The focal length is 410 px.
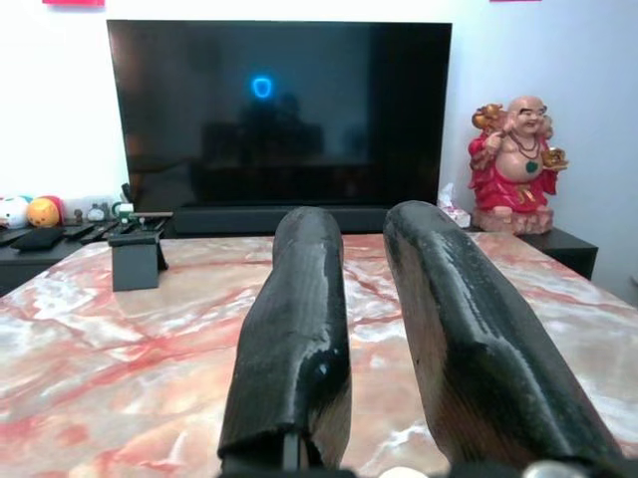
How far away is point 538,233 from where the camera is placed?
136.5 cm

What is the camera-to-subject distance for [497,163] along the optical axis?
4.413 feet

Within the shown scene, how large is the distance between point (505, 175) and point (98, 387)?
1.330 m

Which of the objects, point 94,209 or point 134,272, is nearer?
point 134,272

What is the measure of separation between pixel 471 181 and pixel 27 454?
1.398 metres

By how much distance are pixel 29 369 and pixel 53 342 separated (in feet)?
0.177

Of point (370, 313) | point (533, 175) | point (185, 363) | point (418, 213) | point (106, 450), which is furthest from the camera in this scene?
point (533, 175)

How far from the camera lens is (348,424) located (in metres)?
0.078

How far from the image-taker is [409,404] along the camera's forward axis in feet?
1.166

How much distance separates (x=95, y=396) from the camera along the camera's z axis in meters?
0.377

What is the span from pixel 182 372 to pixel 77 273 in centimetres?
38.5

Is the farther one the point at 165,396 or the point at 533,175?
the point at 533,175

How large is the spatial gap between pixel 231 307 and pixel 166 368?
0.142 metres

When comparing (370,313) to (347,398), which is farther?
(370,313)

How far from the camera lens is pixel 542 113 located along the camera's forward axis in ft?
4.371

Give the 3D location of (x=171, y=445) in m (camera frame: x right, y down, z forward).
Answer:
(-0.117, 0.169, 0.319)

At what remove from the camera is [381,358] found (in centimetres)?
42.1

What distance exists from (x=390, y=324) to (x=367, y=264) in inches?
7.78

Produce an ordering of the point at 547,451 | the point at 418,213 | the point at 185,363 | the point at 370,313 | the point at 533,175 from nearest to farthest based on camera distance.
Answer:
1. the point at 547,451
2. the point at 418,213
3. the point at 185,363
4. the point at 370,313
5. the point at 533,175

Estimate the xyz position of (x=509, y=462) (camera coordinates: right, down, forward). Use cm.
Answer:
(3.1, 3.6, 6.3)

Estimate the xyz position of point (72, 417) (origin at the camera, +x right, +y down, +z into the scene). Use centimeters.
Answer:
(-21.7, 16.2, 35.2)

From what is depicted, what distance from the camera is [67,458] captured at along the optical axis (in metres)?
0.310

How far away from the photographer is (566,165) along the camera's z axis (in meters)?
1.334
